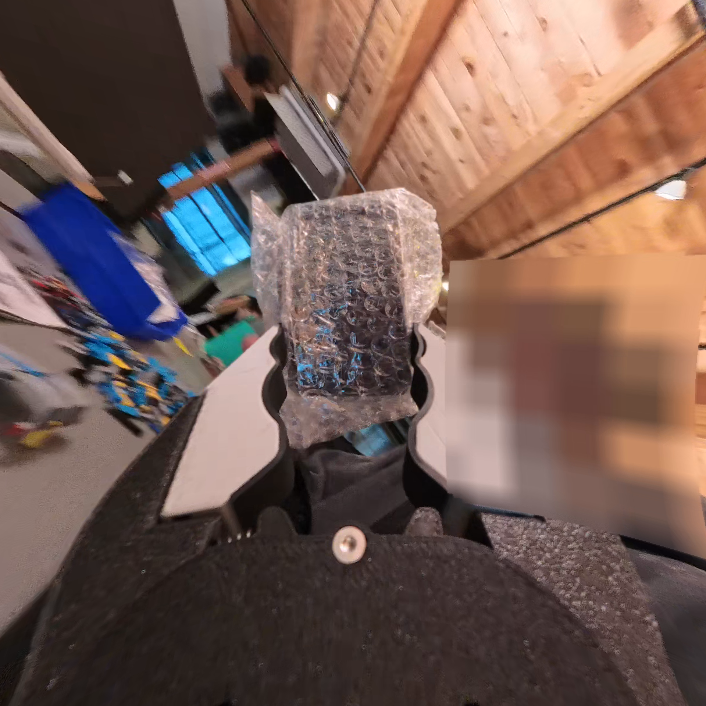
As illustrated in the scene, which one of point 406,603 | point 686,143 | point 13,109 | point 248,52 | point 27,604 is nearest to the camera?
point 406,603

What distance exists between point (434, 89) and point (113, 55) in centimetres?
305.6

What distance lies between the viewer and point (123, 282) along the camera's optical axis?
1.840 ft

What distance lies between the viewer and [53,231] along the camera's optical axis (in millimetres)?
540

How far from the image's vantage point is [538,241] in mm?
2541

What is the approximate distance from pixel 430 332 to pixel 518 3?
297.9 centimetres

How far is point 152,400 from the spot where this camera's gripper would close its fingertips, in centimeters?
45.8

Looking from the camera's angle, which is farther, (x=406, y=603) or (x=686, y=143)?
(x=686, y=143)

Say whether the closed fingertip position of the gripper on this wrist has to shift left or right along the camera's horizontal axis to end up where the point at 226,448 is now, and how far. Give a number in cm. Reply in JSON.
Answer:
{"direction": "left", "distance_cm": 3.1}

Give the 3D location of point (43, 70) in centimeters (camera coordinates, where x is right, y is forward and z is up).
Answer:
(-38.4, 36.7, 35.1)

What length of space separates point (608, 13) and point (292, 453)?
2.766 meters

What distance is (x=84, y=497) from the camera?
24.7 cm

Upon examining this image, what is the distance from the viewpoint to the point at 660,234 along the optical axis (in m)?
2.002

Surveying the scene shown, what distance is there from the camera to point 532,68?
1.997 metres

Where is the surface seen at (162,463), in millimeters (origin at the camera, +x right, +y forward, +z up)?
(-45, 69, -26)

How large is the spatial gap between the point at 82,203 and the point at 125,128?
16.6cm

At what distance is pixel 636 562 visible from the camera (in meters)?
0.194

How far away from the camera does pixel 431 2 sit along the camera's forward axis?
197.3 cm

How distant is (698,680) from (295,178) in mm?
1242

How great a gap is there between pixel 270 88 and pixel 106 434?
5645mm

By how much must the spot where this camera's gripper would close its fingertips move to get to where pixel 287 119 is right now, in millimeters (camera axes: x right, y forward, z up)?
(-176, 642, 613)

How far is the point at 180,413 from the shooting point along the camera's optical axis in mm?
84

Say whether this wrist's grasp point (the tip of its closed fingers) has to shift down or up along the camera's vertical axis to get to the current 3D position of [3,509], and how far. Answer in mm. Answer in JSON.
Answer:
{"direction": "down", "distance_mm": 113}

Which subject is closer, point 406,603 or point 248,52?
point 406,603

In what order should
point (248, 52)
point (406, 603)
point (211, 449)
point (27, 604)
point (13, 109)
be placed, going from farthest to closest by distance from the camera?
point (248, 52), point (13, 109), point (27, 604), point (211, 449), point (406, 603)

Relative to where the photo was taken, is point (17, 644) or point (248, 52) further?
point (248, 52)

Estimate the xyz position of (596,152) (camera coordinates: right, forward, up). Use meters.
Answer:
(1.670, 2.027, 1.370)
